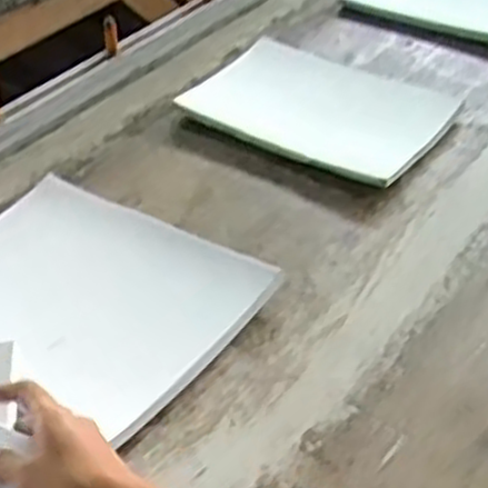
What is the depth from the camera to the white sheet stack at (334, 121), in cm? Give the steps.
Edge pixels: (175, 100), (459, 107)
Actual size parallel to the image plane: about 31.4 cm
Size in the image = sqrt((459 - 175)^2 + (107 - 100)^2) = 284 px
Focal length: about 850 px
Distance from the camera = focal length * actual size / size in the image = 850 * 31.4 / 284 = 94.0 cm
